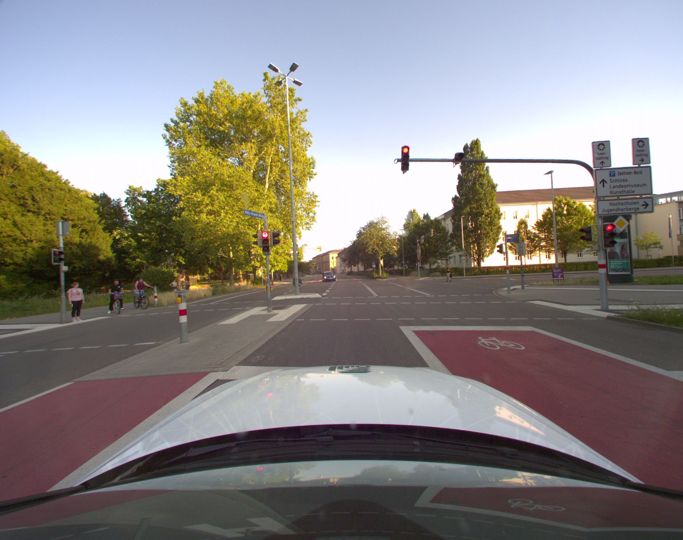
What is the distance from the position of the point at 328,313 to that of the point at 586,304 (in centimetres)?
1001

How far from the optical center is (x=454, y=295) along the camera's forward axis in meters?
14.8

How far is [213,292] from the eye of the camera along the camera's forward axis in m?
21.6

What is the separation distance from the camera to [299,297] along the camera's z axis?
15.5 m

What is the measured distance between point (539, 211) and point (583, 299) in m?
51.0

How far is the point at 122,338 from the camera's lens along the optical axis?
7.07m

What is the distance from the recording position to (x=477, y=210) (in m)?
38.5

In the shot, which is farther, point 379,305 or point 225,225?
point 225,225

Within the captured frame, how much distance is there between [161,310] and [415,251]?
3836 cm

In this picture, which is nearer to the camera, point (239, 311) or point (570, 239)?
point (239, 311)

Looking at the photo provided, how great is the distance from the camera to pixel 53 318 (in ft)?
41.1

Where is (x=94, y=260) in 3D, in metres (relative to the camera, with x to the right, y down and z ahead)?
(-28.54, -0.91, 28.99)

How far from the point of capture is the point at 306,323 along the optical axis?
7453 millimetres

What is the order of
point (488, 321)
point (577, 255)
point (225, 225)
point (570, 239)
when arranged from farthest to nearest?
point (577, 255) → point (570, 239) → point (225, 225) → point (488, 321)

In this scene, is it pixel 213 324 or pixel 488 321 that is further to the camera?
pixel 213 324

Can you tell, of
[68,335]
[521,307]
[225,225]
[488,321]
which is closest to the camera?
[488,321]

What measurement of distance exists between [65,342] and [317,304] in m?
7.96

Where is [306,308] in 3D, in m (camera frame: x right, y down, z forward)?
(-1.67, 1.66, 10.76)

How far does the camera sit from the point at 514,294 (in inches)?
572

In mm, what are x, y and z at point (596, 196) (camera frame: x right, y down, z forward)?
(8638, -2471, 8835)

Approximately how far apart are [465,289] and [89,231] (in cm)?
3935

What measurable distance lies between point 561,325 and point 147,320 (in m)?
14.3

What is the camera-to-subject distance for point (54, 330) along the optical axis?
373 inches
